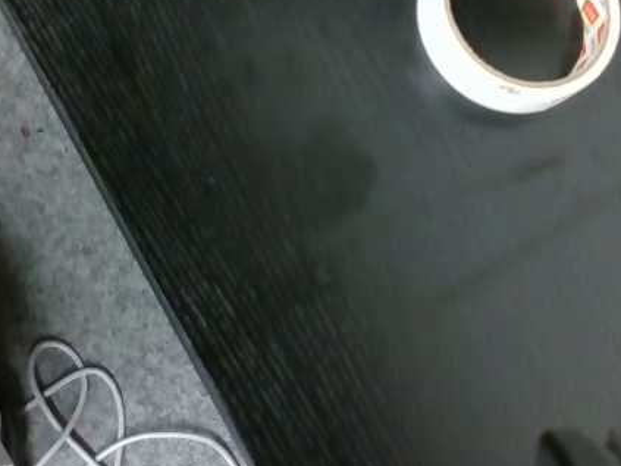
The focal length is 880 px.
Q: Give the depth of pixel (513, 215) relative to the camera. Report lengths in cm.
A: It's 43 centimeters away.
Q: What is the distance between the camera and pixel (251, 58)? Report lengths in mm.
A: Close to 409 millimeters.
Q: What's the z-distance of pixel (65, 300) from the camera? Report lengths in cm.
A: 103 centimeters from the camera.
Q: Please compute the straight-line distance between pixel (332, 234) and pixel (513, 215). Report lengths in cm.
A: I get 9 centimeters.
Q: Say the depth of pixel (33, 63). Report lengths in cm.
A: I'd say 38 centimeters.
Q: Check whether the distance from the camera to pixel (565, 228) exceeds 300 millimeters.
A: yes
